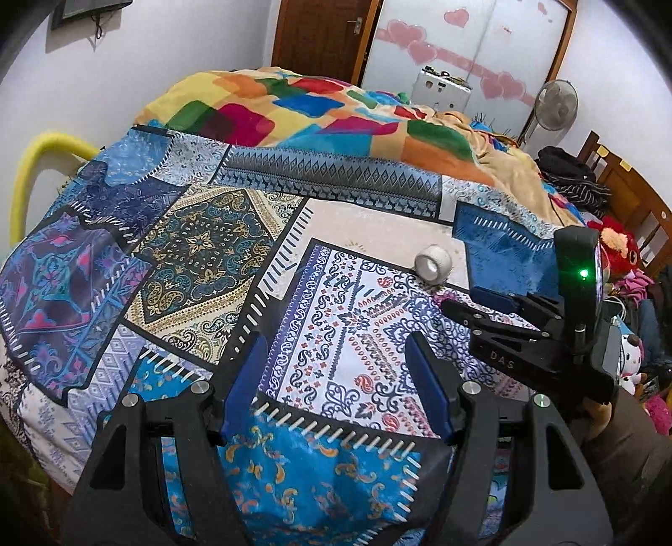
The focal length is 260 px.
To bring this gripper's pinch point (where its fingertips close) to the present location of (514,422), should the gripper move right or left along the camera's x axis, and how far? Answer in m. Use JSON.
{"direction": "right", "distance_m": 0.058}

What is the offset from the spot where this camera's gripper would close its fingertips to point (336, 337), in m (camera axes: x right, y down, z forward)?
(0.000, 0.020, 0.080)

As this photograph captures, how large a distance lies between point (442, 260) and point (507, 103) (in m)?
2.180

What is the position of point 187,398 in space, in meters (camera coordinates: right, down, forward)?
(-0.049, 0.041, 0.066)

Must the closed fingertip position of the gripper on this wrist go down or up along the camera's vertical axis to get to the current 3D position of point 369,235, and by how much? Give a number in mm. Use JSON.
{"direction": "up", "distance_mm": 77}

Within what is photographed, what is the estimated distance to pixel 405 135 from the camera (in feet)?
1.260

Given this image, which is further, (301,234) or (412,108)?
(412,108)

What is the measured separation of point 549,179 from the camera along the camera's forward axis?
850mm

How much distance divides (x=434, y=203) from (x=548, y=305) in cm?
24.7

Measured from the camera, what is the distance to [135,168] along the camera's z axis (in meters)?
0.373

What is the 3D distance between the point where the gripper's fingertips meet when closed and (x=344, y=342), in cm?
8.3

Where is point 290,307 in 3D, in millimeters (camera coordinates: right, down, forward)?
(-39, 31, 220)

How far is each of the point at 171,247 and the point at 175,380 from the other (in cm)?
14.8

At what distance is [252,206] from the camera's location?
0.299 metres

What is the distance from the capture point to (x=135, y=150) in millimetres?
381

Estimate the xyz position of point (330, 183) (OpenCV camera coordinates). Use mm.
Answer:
(-10, -139, 395)

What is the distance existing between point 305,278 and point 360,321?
2.58 inches

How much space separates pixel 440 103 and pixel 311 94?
45.63 inches

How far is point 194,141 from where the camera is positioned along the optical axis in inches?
16.30

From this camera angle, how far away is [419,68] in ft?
4.523

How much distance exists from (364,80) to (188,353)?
2.022 metres

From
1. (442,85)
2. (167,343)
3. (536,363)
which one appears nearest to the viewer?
(536,363)

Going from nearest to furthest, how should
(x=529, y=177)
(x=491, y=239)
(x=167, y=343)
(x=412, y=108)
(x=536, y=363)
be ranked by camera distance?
(x=536, y=363) → (x=167, y=343) → (x=491, y=239) → (x=529, y=177) → (x=412, y=108)

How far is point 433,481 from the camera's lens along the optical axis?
14.2cm

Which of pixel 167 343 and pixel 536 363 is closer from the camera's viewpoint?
pixel 536 363

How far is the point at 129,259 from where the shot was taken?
0.721ft

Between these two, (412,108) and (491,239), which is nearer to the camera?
(491,239)
